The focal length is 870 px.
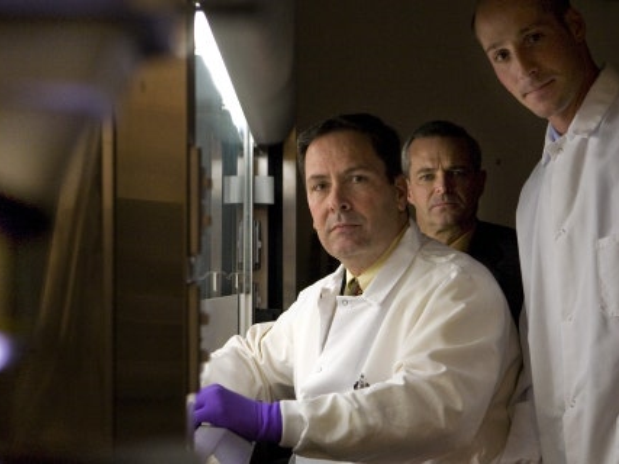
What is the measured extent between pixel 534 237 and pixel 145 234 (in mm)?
1051

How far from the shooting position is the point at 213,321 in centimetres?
135

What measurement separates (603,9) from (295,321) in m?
1.70

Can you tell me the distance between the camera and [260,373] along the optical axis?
4.78ft

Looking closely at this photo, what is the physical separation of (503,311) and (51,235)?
964 millimetres

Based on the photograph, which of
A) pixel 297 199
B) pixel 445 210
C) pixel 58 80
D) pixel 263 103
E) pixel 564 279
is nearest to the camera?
pixel 58 80

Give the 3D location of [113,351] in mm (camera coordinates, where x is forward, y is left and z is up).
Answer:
(361, 80, -49)

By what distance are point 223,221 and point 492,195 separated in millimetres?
1239

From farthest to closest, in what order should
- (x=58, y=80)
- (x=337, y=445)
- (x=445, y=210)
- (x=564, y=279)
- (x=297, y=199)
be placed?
(x=297, y=199)
(x=445, y=210)
(x=564, y=279)
(x=337, y=445)
(x=58, y=80)

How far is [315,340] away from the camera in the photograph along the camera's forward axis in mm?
1366

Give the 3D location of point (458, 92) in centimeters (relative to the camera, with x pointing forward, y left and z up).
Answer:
(262, -45, 42)

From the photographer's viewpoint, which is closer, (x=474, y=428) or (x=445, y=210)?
(x=474, y=428)

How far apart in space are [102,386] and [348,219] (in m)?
1.02

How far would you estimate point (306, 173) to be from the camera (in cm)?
142

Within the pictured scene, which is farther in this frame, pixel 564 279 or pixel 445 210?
pixel 445 210

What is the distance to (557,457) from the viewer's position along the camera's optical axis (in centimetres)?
127

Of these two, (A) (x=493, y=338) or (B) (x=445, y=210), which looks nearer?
(A) (x=493, y=338)

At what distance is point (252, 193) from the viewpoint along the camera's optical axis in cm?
223

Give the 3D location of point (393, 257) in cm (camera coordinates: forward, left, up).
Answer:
(134, -13, -4)

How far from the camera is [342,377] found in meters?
1.25

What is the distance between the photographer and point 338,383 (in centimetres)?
126

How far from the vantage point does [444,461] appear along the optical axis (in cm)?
116

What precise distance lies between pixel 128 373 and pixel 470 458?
2.95 feet
